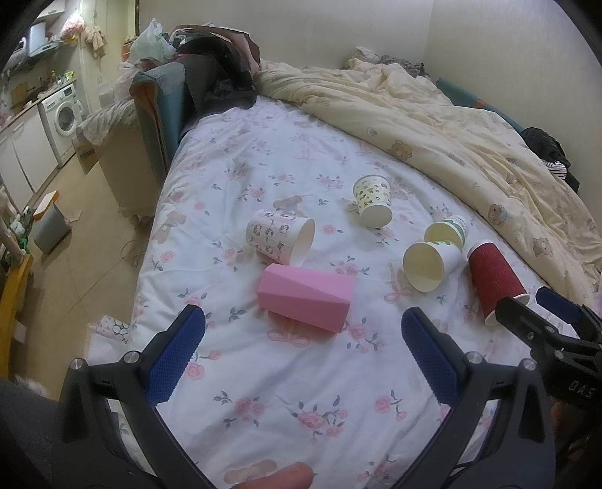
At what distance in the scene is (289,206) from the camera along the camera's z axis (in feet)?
1.279

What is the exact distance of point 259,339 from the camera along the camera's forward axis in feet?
0.779

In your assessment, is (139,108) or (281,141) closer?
(139,108)

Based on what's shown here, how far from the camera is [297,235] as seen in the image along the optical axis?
265mm

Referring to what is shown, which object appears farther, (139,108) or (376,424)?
(139,108)

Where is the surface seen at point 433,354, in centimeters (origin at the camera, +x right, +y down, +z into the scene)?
(5.2, 4.5, 7.4)

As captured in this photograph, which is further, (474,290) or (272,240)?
(474,290)

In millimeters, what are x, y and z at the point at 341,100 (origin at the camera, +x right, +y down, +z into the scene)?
(120, -438, 617)

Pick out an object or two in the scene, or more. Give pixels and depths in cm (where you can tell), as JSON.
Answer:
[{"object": "floral bedsheet", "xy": [263, 395], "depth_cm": 19.4}, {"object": "washing machine", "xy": [61, 117]}, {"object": "grey bin", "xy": [50, 228]}, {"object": "pink faceted cup", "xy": [307, 301], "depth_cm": 22.7}, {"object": "yellow-print cup", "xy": [373, 199], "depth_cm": 34.9}, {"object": "patterned white cup", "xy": [278, 239], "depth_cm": 27.2}]

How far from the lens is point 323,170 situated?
18.79 inches

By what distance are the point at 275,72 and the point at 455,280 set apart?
0.955m

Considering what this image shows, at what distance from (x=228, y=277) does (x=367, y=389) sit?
21.6cm

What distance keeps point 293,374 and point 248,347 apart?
0.188ft

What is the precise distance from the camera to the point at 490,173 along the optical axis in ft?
1.604

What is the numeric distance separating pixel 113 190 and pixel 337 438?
105.7 centimetres

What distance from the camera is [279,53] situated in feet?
3.611

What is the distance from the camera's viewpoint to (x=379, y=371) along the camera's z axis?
0.742 ft

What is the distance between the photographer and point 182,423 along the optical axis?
5.61 inches
